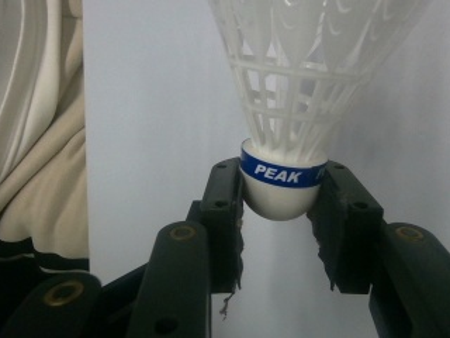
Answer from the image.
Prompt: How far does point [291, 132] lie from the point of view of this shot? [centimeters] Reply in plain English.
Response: From the lens, point [291, 132] is about 6.4 cm away.

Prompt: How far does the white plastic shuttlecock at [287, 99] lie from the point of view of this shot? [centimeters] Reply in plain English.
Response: From the lens, the white plastic shuttlecock at [287, 99] is about 5.9 cm away.

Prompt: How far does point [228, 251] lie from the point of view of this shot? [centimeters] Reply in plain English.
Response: From the lens, point [228, 251] is about 7.1 cm away.

